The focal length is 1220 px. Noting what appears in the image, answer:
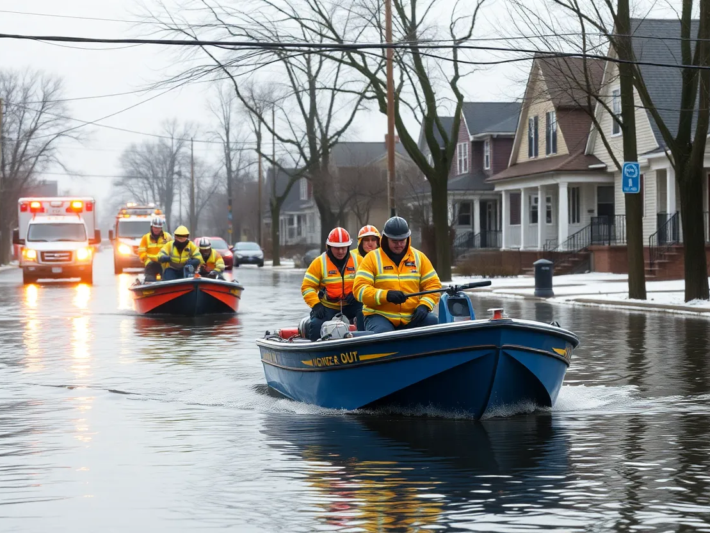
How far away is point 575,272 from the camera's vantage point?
4428 centimetres

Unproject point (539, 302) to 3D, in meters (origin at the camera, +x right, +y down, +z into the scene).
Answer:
(4.52, 0.89, 29.82)

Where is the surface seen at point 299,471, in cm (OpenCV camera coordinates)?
(-39, 145, 867)

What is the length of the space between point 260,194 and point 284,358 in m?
61.7

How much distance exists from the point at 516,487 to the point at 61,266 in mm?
36842

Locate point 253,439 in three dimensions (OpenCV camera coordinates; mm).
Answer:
(-850, 1442, 10187)

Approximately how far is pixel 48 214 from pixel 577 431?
1580 inches

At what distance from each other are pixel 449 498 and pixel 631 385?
638 cm

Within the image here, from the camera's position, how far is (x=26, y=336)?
68.3 feet

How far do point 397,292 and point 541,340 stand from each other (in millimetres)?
1436

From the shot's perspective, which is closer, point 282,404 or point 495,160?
point 282,404

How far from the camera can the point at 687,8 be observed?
25787mm

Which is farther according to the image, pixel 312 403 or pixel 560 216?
pixel 560 216

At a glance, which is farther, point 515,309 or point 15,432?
point 515,309

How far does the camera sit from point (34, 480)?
8331mm

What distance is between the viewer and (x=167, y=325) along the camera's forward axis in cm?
2336

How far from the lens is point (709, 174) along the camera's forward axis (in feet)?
134

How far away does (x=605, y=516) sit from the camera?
7.03 m

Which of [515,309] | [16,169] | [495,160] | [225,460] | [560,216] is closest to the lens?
[225,460]

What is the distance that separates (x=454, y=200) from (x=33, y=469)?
52580 millimetres

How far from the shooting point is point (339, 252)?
13228mm

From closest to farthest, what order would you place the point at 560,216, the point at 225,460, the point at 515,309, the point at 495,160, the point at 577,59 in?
the point at 225,460, the point at 515,309, the point at 577,59, the point at 560,216, the point at 495,160

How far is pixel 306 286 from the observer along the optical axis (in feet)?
43.4
